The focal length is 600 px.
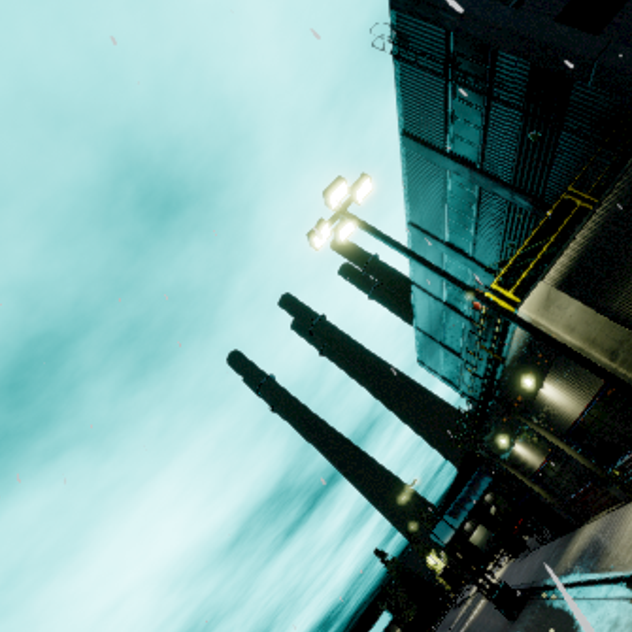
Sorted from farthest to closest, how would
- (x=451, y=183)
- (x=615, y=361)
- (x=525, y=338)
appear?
(x=451, y=183) > (x=525, y=338) > (x=615, y=361)

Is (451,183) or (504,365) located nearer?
(504,365)

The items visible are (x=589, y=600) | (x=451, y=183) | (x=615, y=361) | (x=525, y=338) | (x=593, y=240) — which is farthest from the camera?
(x=451, y=183)

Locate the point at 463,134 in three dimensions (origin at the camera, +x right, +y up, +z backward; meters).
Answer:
(6.30, 7.88, -25.27)

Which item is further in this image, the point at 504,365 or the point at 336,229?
the point at 504,365

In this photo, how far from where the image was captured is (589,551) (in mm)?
21130

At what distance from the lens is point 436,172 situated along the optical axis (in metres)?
28.8

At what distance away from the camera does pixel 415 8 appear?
20467 millimetres

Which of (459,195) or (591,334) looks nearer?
(591,334)

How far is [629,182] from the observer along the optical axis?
1623cm

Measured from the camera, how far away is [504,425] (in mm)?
24831

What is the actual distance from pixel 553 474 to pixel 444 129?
14851 millimetres

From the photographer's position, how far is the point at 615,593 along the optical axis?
15.6 meters

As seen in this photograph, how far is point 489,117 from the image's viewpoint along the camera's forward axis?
75.8ft

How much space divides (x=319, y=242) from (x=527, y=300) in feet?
17.6

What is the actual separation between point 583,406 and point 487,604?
124ft

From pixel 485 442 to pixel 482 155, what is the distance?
42.5ft

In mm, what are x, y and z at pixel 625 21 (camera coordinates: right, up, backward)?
(9567, 9202, -18306)

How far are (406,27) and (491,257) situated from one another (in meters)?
14.0

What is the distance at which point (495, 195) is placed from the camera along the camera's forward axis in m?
27.1

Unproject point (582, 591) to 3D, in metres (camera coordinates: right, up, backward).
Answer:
(7.79, -7.81, -19.45)

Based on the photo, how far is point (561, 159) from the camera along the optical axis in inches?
883

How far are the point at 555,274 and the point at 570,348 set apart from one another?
2.52 meters
